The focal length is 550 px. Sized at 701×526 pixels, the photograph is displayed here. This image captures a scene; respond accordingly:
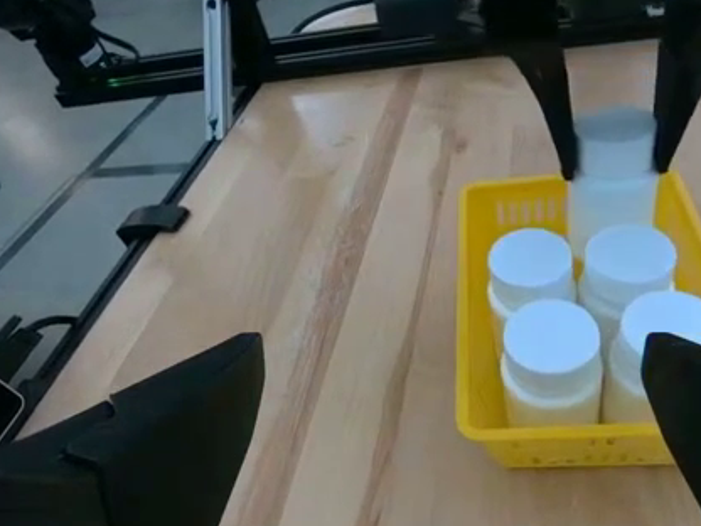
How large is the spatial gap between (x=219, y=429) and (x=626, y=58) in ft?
1.631

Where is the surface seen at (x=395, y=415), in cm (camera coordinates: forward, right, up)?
(27.8, 2.3, -7.8)

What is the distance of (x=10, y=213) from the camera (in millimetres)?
2318

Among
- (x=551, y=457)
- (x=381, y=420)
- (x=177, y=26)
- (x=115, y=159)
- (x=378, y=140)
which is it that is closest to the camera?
(x=551, y=457)

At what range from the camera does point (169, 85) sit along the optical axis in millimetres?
659

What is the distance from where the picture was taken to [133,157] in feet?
7.882

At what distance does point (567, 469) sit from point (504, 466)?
0.093 ft

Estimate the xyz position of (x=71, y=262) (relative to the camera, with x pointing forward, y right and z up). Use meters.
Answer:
(1.948, -0.948, 0.004)

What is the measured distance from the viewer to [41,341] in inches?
14.72

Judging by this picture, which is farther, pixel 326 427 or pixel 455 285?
pixel 455 285

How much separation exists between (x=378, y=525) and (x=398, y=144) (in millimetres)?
303

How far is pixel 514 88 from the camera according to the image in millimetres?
469

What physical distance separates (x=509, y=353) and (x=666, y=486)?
0.096 m

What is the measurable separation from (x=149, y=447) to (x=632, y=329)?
0.176 metres

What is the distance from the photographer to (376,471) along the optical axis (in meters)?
0.259

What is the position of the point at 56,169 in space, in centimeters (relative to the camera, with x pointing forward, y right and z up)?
(250.6, -128.6, 41.2)

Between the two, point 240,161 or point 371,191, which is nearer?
point 371,191

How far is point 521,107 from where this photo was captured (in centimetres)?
44.7

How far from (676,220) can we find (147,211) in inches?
15.38

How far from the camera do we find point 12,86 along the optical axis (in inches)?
135.78

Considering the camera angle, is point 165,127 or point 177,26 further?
point 177,26

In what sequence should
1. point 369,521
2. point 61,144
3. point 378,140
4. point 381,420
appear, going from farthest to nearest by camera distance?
point 61,144 → point 378,140 → point 381,420 → point 369,521

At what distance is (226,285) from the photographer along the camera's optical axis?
385 millimetres
